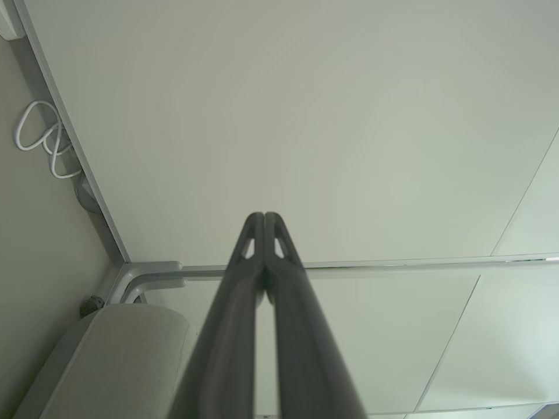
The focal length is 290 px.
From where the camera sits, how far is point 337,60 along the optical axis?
58.0 cm

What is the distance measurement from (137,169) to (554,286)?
137.2 centimetres

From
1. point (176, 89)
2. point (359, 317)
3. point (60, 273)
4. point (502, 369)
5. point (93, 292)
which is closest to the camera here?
point (176, 89)

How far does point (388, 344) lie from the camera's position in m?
1.163

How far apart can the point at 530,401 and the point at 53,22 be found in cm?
248.0

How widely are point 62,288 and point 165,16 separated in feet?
2.243

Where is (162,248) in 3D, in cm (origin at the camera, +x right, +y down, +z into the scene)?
(-35.9, 11.9, 86.9)

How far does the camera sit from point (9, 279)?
54.5 centimetres

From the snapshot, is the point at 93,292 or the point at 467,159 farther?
the point at 93,292

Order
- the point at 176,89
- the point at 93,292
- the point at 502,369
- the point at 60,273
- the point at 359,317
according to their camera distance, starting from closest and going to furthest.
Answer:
1. the point at 176,89
2. the point at 60,273
3. the point at 93,292
4. the point at 359,317
5. the point at 502,369

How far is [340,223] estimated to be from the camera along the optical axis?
831mm

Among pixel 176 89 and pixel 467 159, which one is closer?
pixel 176 89

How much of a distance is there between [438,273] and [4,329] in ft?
3.685

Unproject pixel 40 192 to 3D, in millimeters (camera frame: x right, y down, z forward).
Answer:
(-557, -38, 633)

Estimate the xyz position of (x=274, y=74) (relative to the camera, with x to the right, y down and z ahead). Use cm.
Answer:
(-1.0, -28.7, 59.1)

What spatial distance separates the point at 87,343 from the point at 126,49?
2.037 feet

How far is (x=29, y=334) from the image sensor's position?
0.590 metres

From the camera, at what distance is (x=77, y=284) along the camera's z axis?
751 mm

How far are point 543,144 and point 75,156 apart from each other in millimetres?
1221

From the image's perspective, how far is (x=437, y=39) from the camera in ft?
1.841

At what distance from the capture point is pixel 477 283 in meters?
0.953

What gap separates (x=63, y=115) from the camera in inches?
24.50

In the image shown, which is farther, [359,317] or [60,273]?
[359,317]
